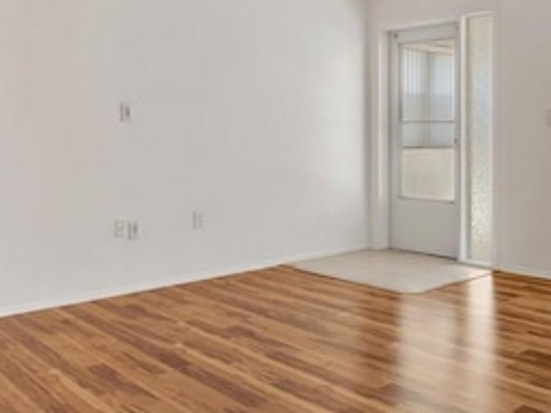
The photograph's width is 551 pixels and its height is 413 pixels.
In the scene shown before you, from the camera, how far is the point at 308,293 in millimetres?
5069

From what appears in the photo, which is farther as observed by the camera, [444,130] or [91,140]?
[444,130]

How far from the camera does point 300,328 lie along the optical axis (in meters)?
4.22

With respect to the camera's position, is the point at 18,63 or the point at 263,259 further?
the point at 263,259

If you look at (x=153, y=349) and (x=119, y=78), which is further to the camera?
(x=119, y=78)

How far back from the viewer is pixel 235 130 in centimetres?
579

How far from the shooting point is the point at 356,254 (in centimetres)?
650

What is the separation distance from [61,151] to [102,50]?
77 cm

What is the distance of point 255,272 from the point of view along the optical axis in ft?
19.3

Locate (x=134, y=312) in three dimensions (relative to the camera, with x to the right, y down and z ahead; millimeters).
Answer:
(-889, 680, 4743)

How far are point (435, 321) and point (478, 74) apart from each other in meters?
2.57

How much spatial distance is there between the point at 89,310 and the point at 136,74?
1.72 m

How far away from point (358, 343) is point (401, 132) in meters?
3.16

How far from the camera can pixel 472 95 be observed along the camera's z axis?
19.1ft

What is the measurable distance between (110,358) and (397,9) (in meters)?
4.18

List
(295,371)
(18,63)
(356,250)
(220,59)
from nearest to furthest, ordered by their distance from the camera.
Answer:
(295,371)
(18,63)
(220,59)
(356,250)

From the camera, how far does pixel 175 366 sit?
3.65m

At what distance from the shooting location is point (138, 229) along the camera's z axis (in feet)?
17.5

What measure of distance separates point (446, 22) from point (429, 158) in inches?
50.8

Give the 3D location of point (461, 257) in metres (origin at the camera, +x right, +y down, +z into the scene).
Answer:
(1.69, 0.46, 5.99)

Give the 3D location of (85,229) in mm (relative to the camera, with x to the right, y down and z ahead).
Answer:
(-1298, 137, 5067)

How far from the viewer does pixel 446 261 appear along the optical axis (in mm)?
6041

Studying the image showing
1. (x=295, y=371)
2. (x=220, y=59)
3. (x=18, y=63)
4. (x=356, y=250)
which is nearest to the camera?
(x=295, y=371)
